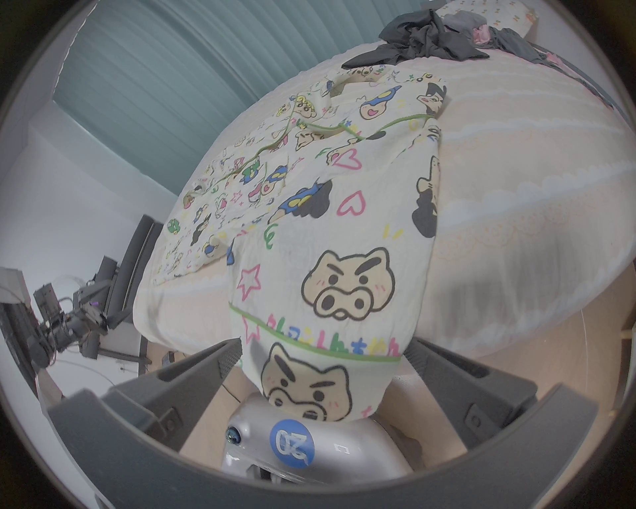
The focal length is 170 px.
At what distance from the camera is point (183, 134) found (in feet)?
4.002

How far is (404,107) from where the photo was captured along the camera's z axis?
0.118 meters

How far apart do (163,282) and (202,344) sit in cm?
23.2

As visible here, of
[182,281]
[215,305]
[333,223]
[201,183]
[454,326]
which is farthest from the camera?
[201,183]

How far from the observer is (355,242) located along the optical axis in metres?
0.103

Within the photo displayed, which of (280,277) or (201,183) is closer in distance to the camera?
(280,277)

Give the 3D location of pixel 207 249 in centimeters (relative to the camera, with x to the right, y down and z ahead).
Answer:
(-14.3, -0.8, 20.0)

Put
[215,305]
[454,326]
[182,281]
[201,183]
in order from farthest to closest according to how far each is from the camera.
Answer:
1. [201,183]
2. [182,281]
3. [215,305]
4. [454,326]

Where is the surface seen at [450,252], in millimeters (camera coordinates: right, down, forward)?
(75, -1, 82)

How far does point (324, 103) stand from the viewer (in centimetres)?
21.6

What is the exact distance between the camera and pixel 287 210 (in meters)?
0.140

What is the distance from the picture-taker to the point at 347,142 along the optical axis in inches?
5.88

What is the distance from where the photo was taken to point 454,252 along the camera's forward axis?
0.080 m

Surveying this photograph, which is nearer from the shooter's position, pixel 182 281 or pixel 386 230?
pixel 386 230

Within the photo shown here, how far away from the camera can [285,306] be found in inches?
4.21

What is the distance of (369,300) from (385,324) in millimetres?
15

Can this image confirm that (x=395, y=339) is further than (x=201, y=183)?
No

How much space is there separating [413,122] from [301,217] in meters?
0.132

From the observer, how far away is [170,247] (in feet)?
1.190

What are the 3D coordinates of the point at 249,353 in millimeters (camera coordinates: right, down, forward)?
(-48, 70, 106)

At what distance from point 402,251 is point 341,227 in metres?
0.042

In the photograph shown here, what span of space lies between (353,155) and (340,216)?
0.190 feet

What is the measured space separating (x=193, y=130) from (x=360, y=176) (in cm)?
203.5
